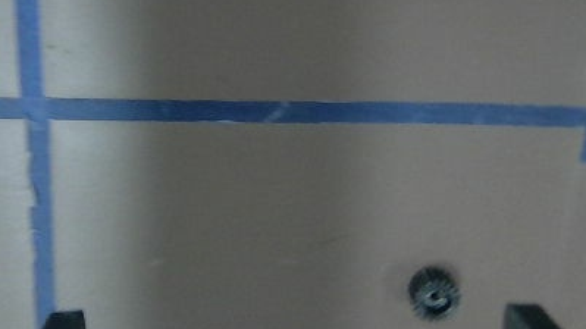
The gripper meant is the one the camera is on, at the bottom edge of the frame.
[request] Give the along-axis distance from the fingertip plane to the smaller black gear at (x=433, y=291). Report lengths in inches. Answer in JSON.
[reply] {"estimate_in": 6.0}
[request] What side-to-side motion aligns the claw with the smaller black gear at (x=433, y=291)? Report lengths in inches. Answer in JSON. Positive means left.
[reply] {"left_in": -3.1}
